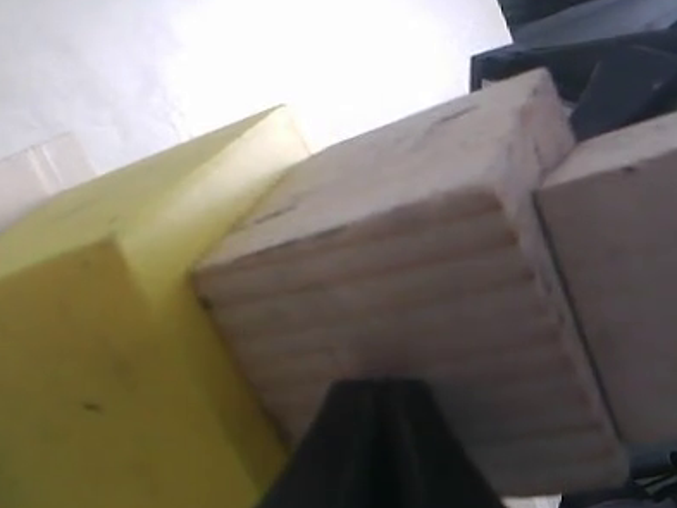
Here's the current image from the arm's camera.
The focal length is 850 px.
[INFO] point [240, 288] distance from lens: 11.9 centimetres
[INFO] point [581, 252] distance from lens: 10.9 centimetres
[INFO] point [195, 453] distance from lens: 13.3 centimetres
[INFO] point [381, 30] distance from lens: 57.7 centimetres
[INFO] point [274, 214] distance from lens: 13.0 centimetres
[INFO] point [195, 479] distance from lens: 13.6 centimetres
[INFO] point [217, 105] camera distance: 39.1 centimetres
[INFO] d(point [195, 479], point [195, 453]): 0.5 centimetres
